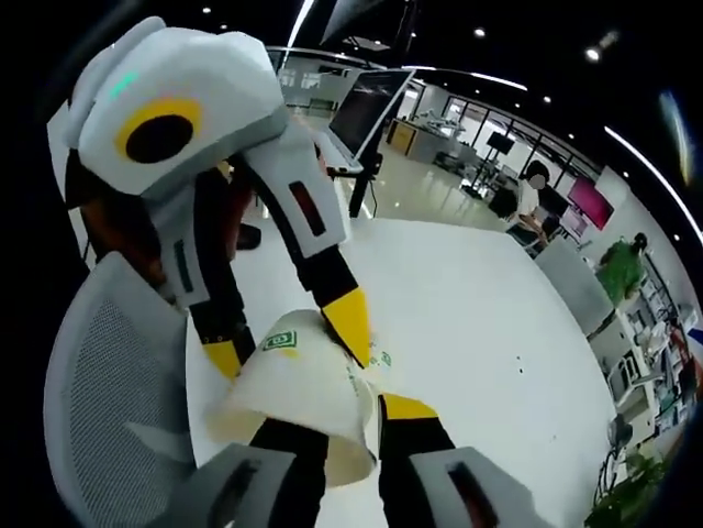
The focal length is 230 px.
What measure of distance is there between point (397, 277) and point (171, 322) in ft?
1.386

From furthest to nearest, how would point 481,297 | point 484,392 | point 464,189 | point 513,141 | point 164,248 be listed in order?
point 464,189 → point 513,141 → point 481,297 → point 484,392 → point 164,248

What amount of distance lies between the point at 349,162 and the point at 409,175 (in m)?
3.448

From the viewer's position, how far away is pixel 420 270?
508 mm

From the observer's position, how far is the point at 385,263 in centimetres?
49.1

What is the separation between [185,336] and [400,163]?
4.310m

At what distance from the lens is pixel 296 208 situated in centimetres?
9.8

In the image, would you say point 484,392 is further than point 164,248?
Yes

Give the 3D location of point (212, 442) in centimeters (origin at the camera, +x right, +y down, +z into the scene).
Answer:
(-17.1, 19.6, 18.9)

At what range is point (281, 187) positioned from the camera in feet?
0.309

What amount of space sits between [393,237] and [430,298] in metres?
0.198

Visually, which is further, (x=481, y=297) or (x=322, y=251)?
(x=481, y=297)

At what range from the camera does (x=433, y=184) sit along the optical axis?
11.271ft

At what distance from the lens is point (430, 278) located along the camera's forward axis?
497mm

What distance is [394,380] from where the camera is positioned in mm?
317

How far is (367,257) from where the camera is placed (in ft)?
1.599

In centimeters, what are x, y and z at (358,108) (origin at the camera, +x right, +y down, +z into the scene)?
(1.3, -41.2, 43.5)
